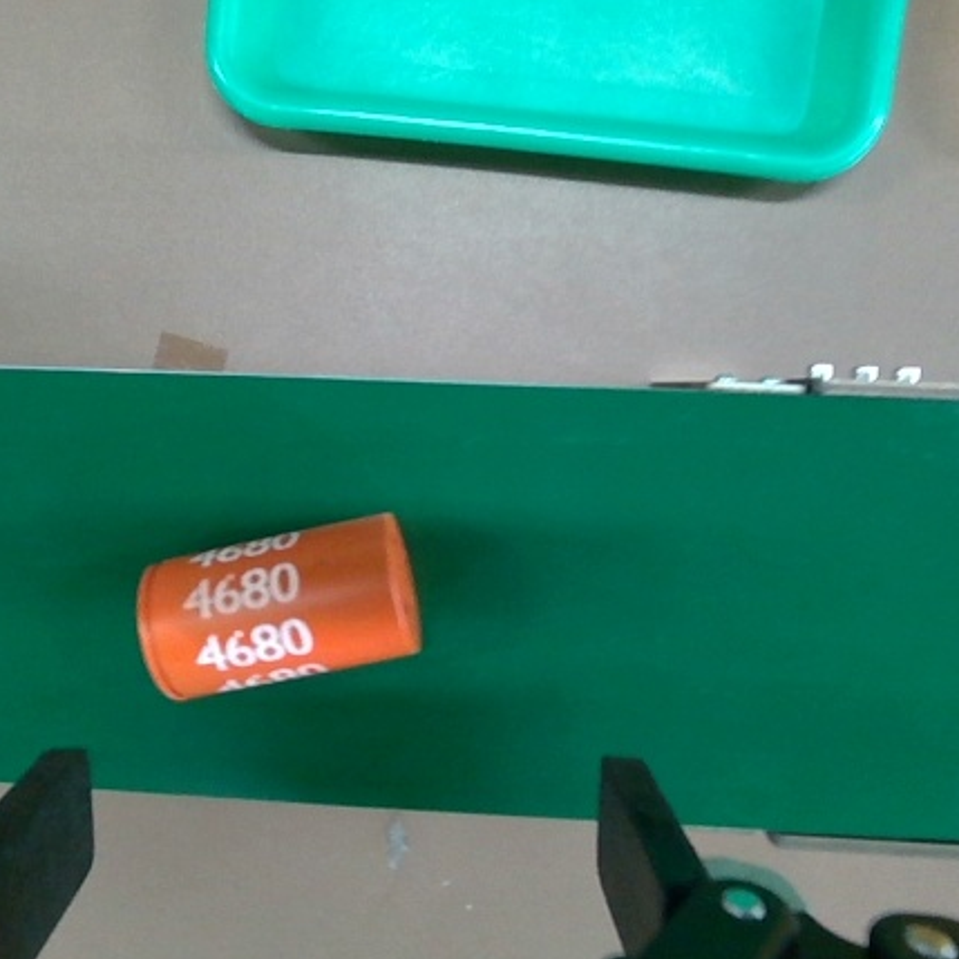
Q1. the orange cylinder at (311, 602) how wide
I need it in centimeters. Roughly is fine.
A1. 4 centimeters

